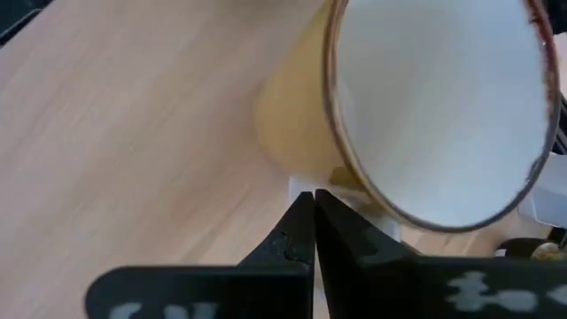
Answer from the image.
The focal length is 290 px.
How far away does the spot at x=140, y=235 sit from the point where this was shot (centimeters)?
16.7 centimeters
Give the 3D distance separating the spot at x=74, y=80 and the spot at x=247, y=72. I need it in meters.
0.098 meters
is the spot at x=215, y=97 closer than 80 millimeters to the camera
nope
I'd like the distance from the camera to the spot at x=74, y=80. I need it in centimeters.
15.5 centimeters
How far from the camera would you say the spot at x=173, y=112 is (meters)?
0.173 meters
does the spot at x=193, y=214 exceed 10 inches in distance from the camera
nope
